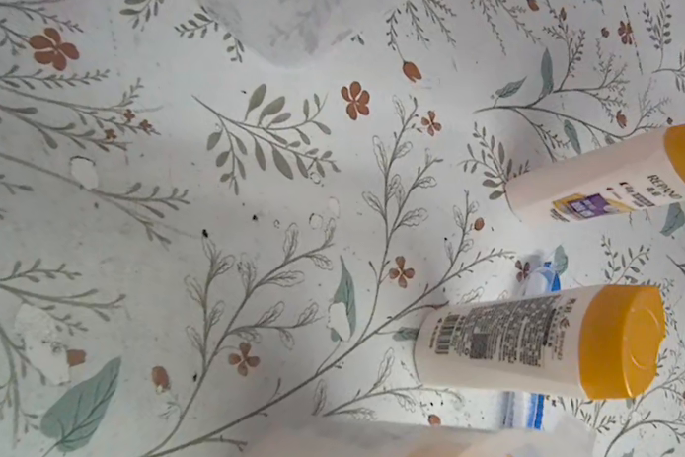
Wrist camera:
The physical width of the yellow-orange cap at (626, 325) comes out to 3.0 cm.
